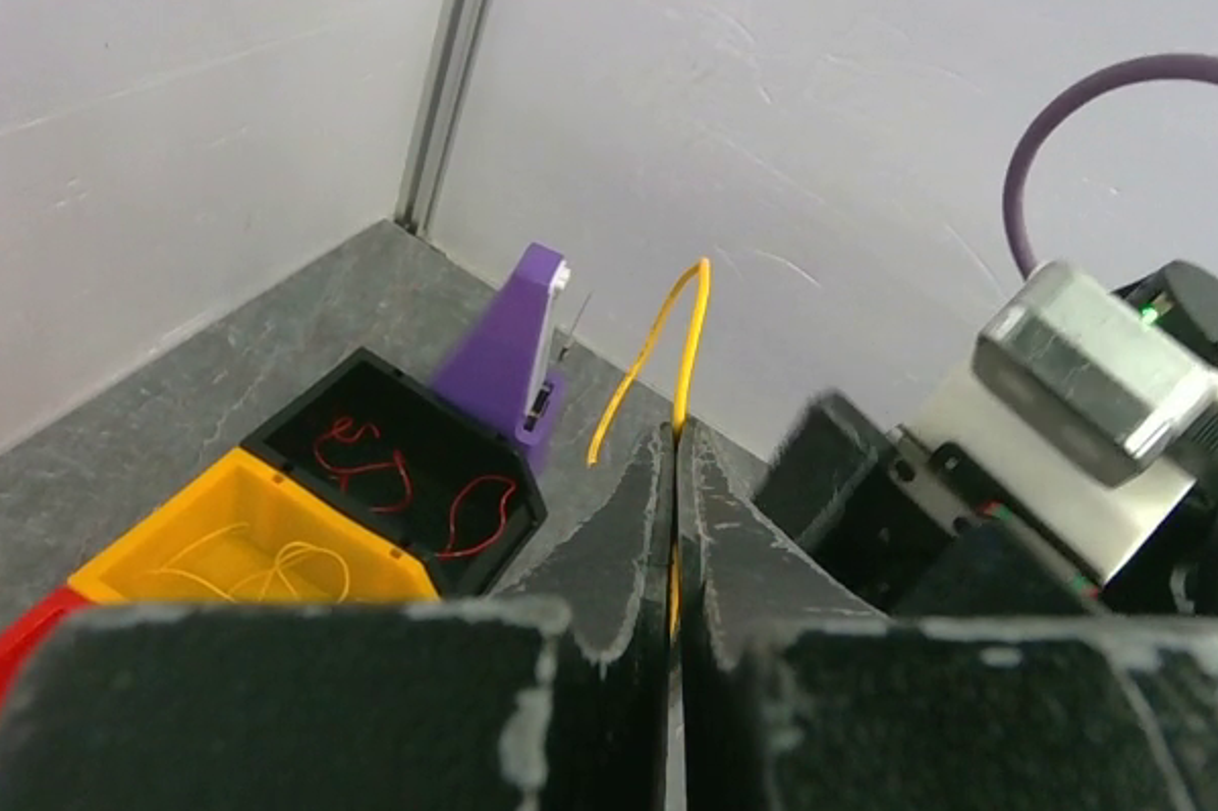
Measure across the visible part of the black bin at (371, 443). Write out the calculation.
True size ≈ 18.3 cm
Edges: (306, 392), (519, 550)
Size in pixels = √((519 − 306)² + (550 − 392)²) = 265 px
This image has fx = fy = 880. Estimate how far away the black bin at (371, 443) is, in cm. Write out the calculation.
Distance from the camera = focal length × true size ÷ size in pixels = 880 × 18.3 ÷ 265 = 60.8 cm
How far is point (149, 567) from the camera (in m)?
0.506
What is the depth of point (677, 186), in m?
0.785
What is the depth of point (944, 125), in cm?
67.2
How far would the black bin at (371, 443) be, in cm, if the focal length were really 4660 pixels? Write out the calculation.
Distance from the camera = focal length × true size ÷ size in pixels = 4660 × 18.3 ÷ 265 = 321.8 cm
